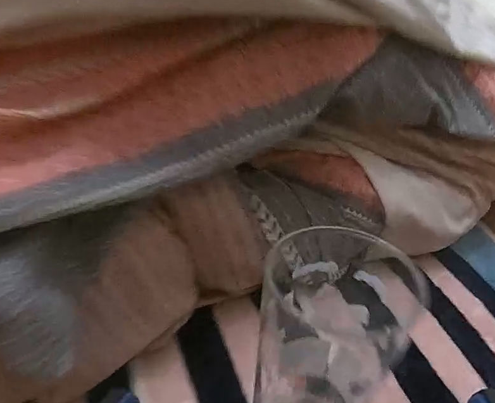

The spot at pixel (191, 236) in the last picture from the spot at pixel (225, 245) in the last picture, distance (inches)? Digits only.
1.0
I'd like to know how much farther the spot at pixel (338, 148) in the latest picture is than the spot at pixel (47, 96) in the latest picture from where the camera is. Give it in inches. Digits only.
4.7
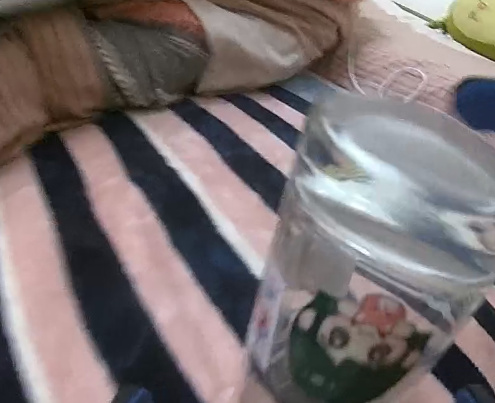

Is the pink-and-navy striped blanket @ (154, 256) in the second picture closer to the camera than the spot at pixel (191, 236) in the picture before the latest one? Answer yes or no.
yes
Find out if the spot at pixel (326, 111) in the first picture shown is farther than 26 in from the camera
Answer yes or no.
no
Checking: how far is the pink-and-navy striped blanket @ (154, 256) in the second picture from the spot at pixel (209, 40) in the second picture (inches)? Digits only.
8.9
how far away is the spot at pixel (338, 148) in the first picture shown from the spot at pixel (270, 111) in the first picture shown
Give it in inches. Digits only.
3.2
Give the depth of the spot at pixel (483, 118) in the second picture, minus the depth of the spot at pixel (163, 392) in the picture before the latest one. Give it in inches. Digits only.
-4.6
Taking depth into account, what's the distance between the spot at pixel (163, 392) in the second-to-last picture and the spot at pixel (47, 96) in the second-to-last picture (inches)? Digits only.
7.5
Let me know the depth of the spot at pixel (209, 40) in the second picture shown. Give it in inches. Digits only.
13.7
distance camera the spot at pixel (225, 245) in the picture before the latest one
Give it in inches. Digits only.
10.6
